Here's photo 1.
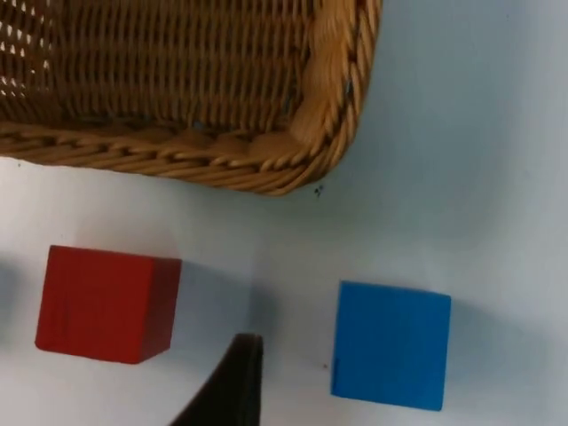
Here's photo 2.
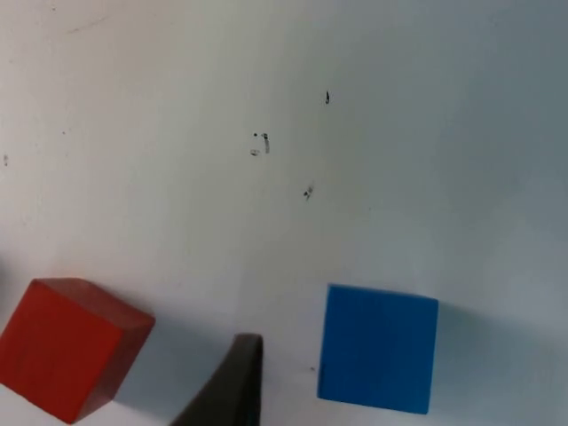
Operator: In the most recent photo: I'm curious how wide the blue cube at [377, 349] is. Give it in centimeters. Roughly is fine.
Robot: 5 cm.
